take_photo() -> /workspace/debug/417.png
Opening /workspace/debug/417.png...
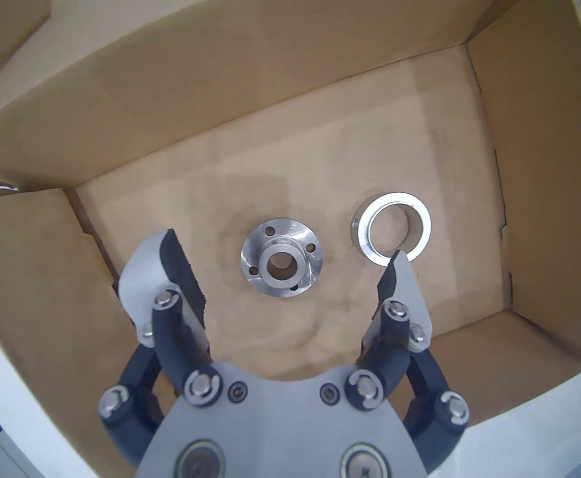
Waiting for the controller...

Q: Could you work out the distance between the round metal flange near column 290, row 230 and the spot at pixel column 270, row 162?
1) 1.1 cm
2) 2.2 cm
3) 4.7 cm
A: 3
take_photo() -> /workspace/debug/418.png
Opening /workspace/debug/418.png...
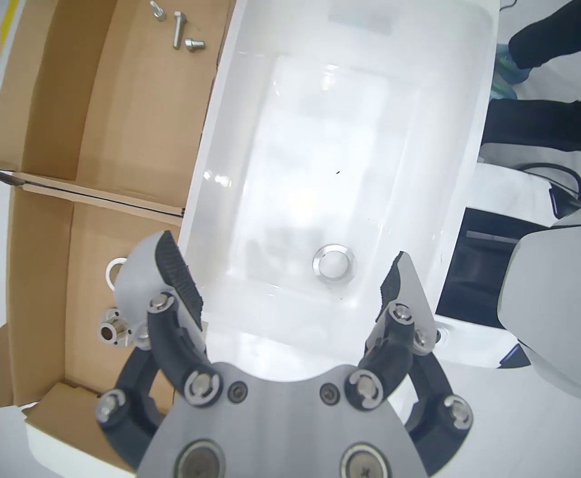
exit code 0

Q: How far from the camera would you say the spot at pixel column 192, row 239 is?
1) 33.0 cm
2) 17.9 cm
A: 2
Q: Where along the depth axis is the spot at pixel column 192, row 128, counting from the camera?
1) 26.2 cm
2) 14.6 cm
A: 1
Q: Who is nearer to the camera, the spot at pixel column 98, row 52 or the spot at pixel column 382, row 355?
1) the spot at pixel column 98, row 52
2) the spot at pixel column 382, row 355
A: 2
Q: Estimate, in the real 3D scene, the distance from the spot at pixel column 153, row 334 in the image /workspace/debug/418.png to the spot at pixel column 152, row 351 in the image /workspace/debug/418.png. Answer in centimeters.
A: 0.5 cm
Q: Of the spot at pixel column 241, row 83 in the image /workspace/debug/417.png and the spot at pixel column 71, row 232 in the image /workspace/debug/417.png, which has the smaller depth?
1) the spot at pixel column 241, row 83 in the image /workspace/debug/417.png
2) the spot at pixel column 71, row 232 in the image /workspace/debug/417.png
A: 1
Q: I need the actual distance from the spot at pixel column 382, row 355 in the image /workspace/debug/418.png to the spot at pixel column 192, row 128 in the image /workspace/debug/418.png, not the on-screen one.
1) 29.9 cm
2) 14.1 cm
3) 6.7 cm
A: 1
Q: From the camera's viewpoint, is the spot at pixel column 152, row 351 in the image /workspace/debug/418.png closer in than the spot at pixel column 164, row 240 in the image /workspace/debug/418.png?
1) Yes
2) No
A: 1
